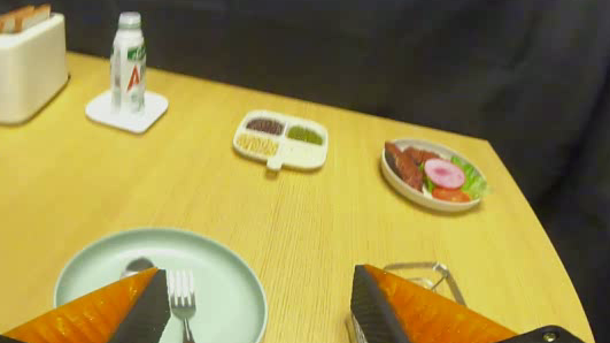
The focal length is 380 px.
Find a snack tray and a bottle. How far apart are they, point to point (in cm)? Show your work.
Snack tray: at (280, 140), depth: about 64.5 cm
Bottle: at (129, 62), depth: about 60.1 cm
Difference across the image: about 29.8 cm
Depth difference = 64.5 - 60.1 = 4.4 cm
Distance = sqrt(difference across the image^2 + depth difference^2) = sqrt(29.8^2 + 4.4^2) = 30.1 cm
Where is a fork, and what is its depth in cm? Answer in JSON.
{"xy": [188, 342], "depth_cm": 28.1}
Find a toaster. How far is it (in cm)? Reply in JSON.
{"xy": [15, 68], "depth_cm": 53.1}
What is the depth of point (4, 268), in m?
0.31
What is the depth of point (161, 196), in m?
0.48
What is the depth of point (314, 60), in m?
0.80
